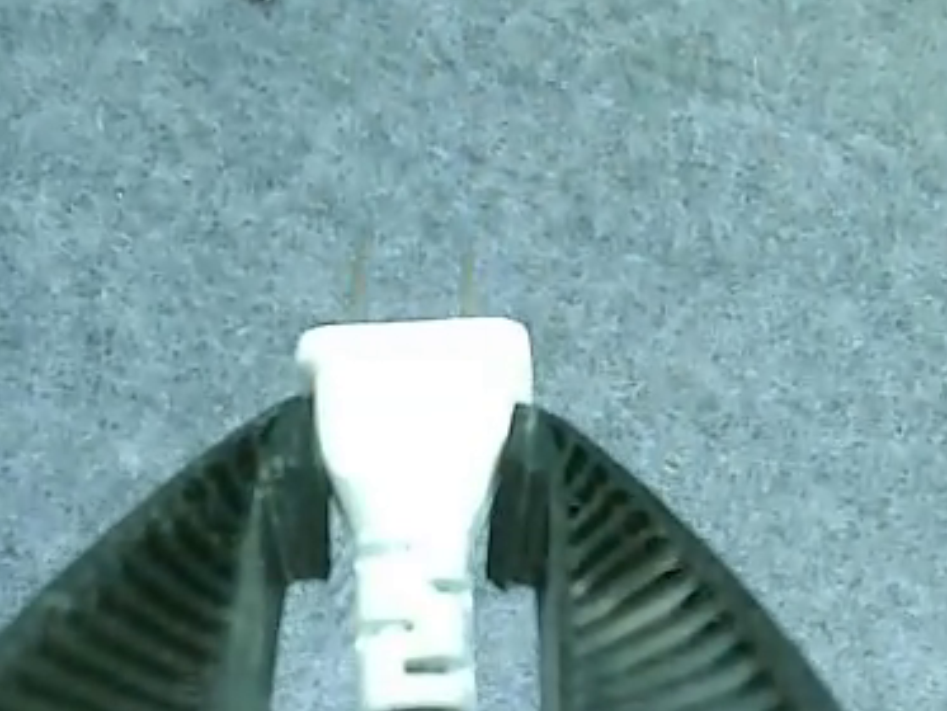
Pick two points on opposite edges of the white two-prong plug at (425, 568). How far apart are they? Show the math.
Actual span ≈ 4.0 cm
Endpoints: (413, 323), (432, 708)
Span in the image = √((432 − 413)² + (708 − 323)²) = 385 px
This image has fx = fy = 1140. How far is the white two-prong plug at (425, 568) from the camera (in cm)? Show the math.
Distance from the camera = focal length × actual span / span in the image = 1140 × 4.0 / 385 = 11.8 cm
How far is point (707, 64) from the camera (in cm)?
27.5
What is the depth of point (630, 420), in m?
0.278
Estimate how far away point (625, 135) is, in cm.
27.3
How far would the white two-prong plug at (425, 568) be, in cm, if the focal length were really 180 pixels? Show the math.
Distance from the camera = focal length × actual span / span in the image = 180 × 4.0 / 385 = 1.9 cm
